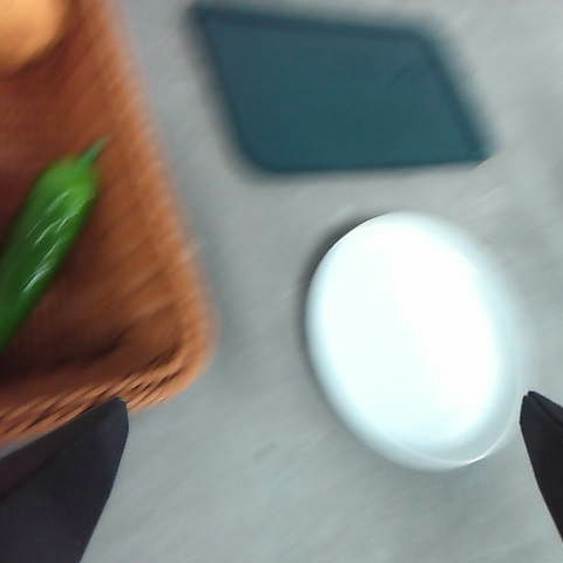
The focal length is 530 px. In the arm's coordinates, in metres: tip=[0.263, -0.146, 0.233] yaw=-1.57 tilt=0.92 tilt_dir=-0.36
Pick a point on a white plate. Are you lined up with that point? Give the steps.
White plate: pixel (412, 334)
Spot straight below the gripper: (168, 499)
Error right in the picture ≈ 0.163 m
Error up in the picture ≈ 0.122 m
Picture right, in the arm's axes = (cos(yaw), sin(yaw)) = (cos(-1.57), sin(-1.57)) = (0.001, -1.000)
Picture up, in the arm's axes = (-sin(yaw), cos(yaw)) = (1.000, 0.001)
Move = error right × picture right + error up × picture up = 0.163 × (0.001, -1.000) + 0.122 × (1.000, 0.001) = (0.122, -0.163) m
Target = tip + move = (0.263, -0.146) + (0.122, -0.163) = (0.385, -0.309) m
Length of the move = √(0.122² + (-0.163)²) = 0.204 m
Lined up (within 0.02 m)? 0.204 ≥ 0.02, so no
